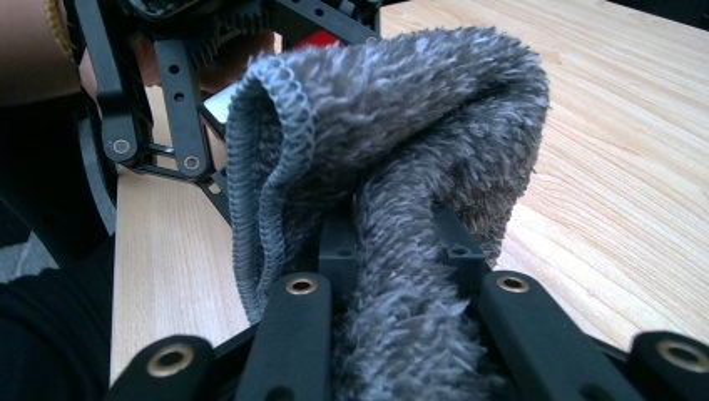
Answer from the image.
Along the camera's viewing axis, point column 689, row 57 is 35 centimetres out.
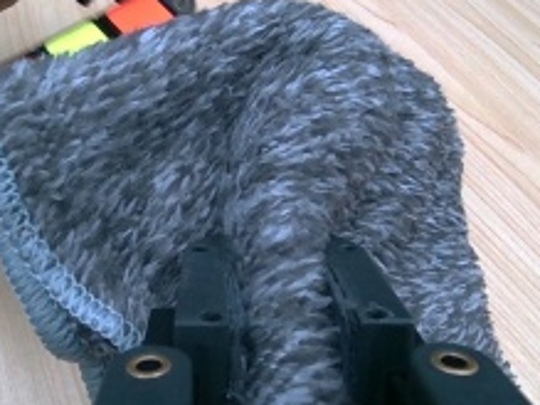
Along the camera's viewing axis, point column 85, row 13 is 30 centimetres out.
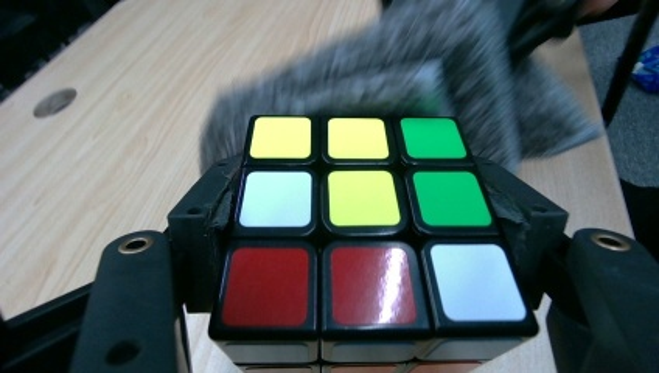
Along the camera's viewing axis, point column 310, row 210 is 8 centimetres out.
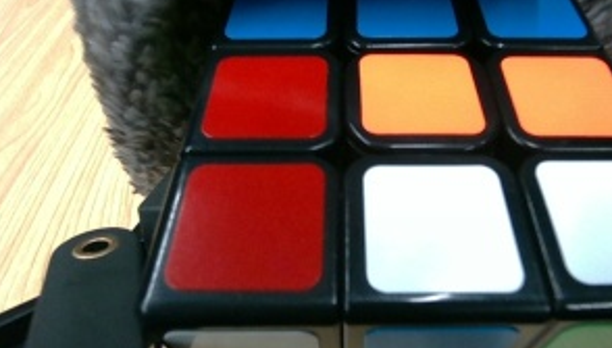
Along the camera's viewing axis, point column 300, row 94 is 7 centimetres out.
